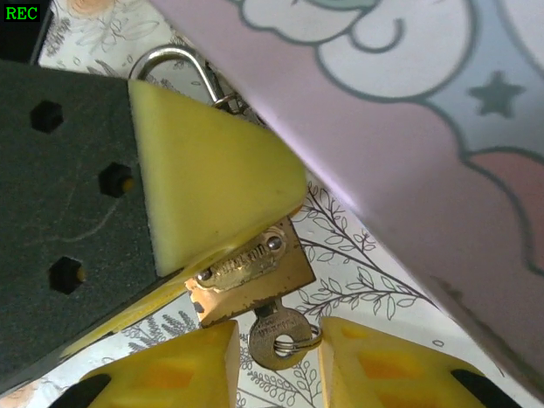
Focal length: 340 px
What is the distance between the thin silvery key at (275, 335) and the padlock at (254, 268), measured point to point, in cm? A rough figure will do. 2
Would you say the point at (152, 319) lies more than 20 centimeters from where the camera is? No.
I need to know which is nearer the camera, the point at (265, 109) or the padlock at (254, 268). point at (265, 109)
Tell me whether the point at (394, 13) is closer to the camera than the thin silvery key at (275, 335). Yes.
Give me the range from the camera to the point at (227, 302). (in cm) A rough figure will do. 8
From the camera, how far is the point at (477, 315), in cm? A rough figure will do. 4
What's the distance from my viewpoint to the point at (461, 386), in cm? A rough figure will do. 6
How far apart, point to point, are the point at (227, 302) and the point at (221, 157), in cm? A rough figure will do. 4
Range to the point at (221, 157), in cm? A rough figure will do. 7
